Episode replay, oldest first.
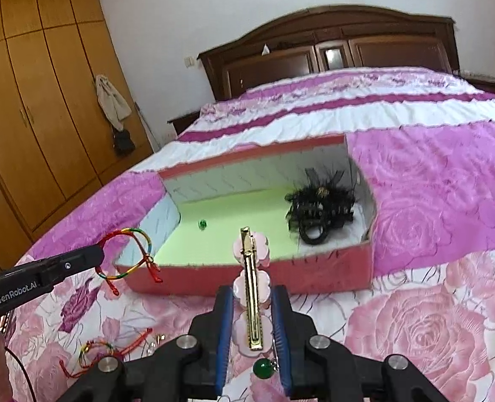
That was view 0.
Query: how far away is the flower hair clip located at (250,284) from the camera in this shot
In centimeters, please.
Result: ~11.3 cm.
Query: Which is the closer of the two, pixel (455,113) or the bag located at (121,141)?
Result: Pixel (455,113).
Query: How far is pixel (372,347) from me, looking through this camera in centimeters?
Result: ~14.7 cm.
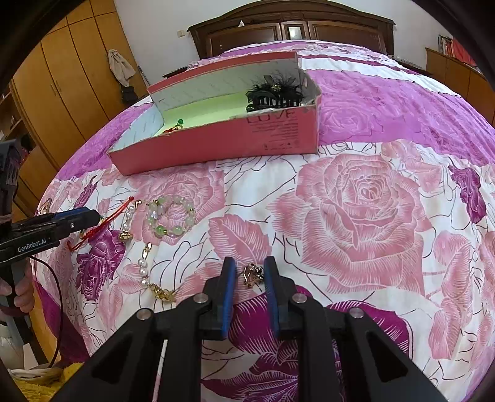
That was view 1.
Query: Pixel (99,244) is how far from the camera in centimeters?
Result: ~16.2 cm.
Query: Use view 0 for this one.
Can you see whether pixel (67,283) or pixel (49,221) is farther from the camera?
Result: Pixel (49,221).
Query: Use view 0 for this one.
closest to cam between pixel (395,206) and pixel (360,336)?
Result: Pixel (360,336).
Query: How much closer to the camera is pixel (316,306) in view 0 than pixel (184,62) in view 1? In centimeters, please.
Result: 134.7 cm.
